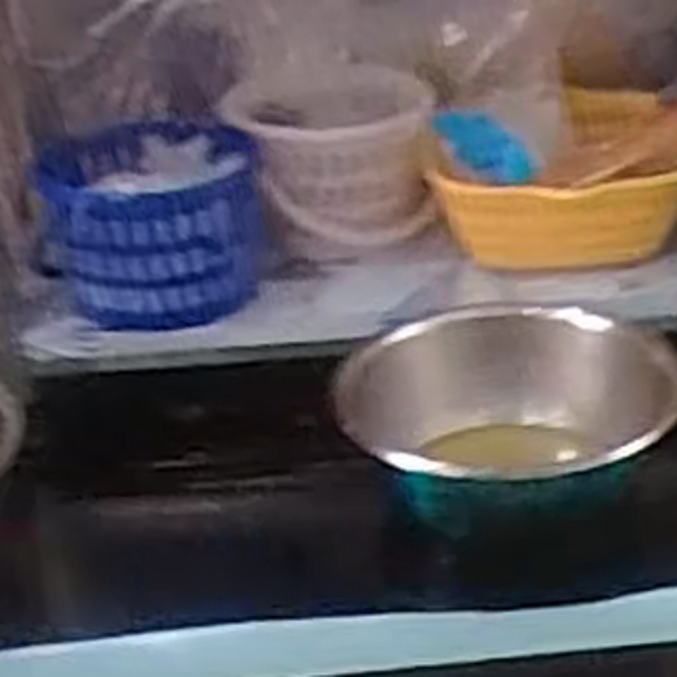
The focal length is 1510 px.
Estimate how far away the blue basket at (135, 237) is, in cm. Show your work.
Edges: (37, 225), (265, 225)
True span ~ 18.5 cm
Apparent span = 265 - 37 = 228 px
Depth = focal length * true span / apparent span = 1510 * 18.5 / 228 = 122.5 cm
